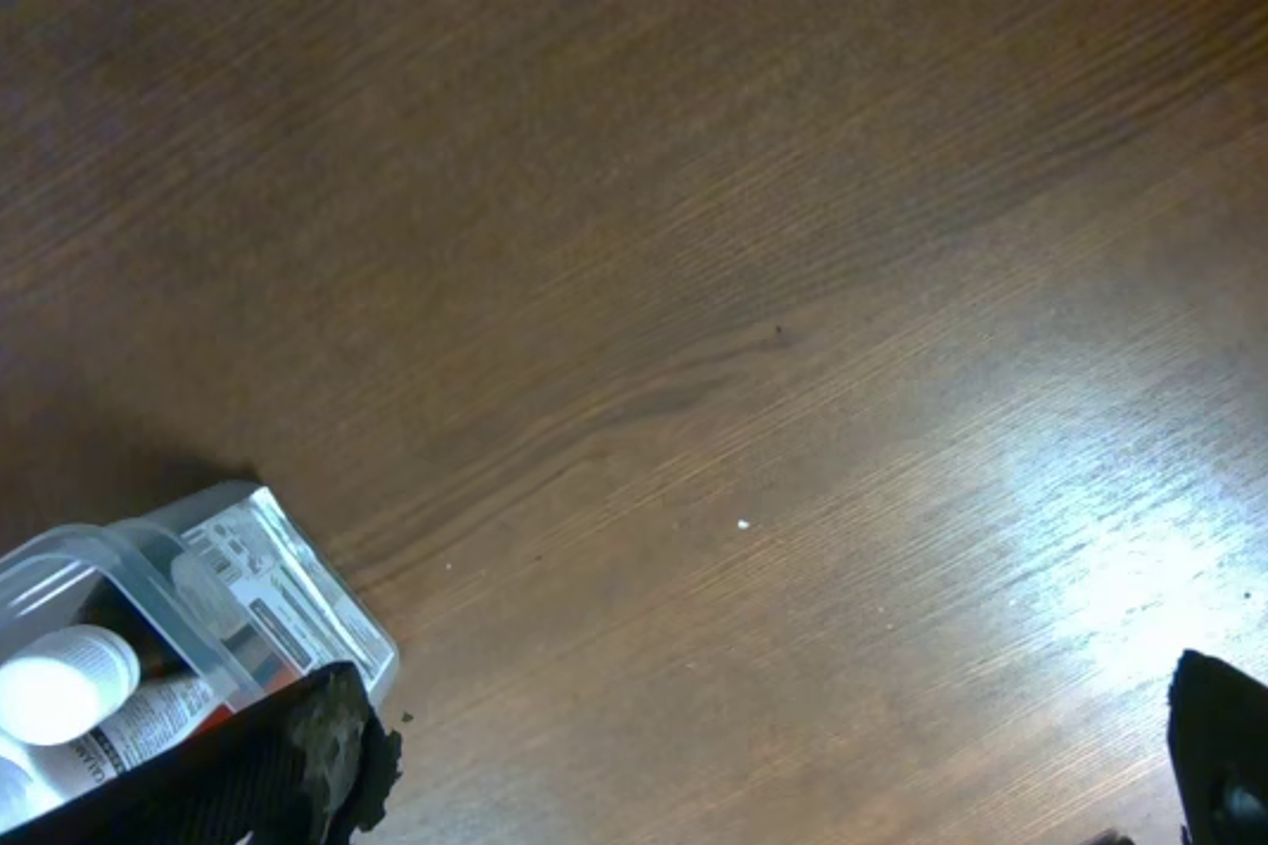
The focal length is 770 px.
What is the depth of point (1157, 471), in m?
0.352
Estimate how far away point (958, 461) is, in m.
0.346
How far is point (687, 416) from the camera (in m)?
0.333
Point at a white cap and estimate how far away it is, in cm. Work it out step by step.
Position in the image: (65, 680)
Edge pixels: (33, 644), (94, 726)
Size in the image = sqrt((94 - 33)**2 + (726 - 644)**2) = 102 px
Real size ~ 2.9 cm
Depth = focal length * real size / size in the image = 770 * 2.9 / 102 = 21.9 cm
